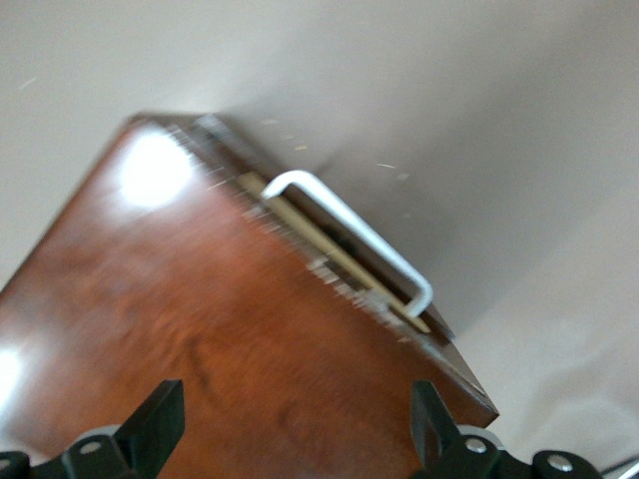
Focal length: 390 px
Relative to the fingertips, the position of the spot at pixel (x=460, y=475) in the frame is lower.
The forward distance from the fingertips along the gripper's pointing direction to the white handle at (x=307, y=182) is 15.6 cm.
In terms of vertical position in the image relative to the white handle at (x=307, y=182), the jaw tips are further down.
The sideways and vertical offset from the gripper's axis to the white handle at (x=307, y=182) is 0.2 cm to the left and 9.9 cm up.
